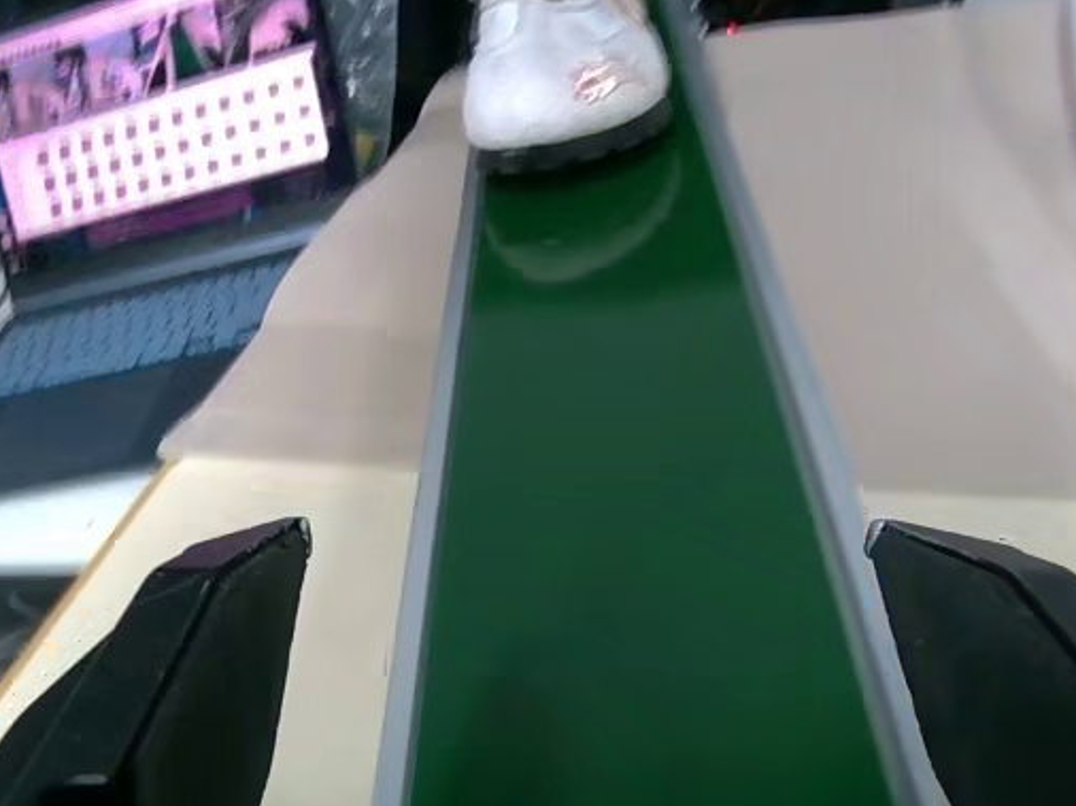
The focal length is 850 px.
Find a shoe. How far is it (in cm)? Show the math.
Location: (568, 75)
Opposite edges: (466, 84), (668, 84)
Size in the image = 668 - 466 = 202 px
Physical size ≈ 7.0 cm
Depth = focal length * physical size / size in the image = 850 * 7.0 / 202 = 29.5 cm
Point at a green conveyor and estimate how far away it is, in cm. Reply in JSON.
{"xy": [647, 770], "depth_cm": 13.2}
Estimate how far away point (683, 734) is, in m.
0.14
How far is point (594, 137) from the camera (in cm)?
29.7
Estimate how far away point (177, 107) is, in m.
0.68
